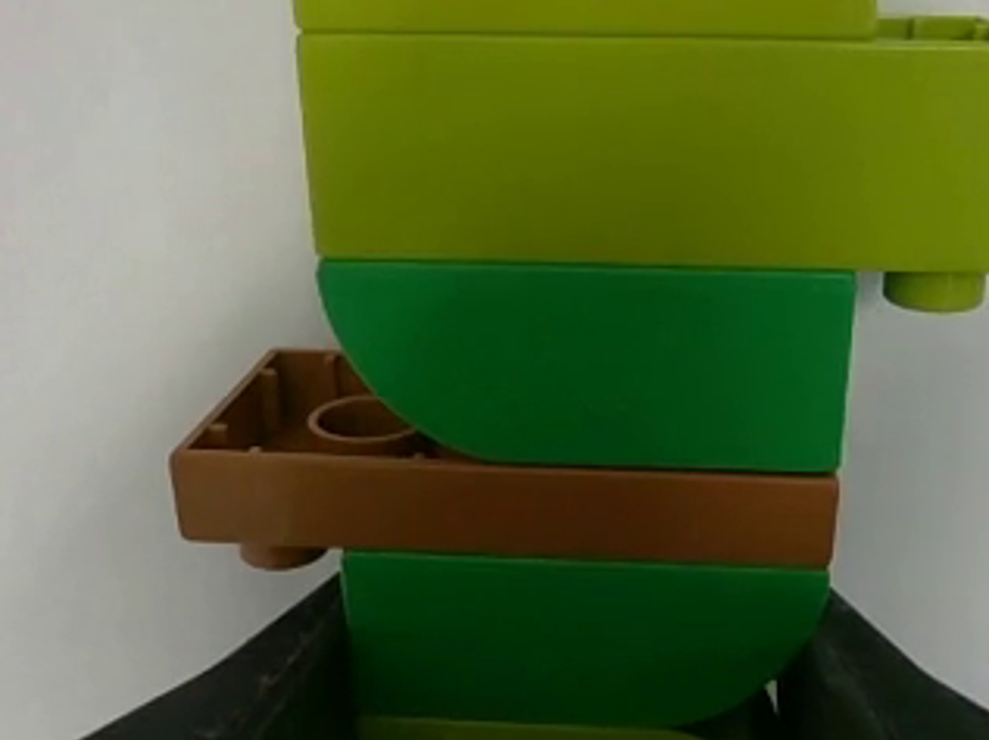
Question: what is distance of the long strip at (581, 366) to the camera
Use m.
Answer: 0.110 metres

Question: From end to end, how long is the long strip at (581, 366), in m?
Answer: 0.045 metres

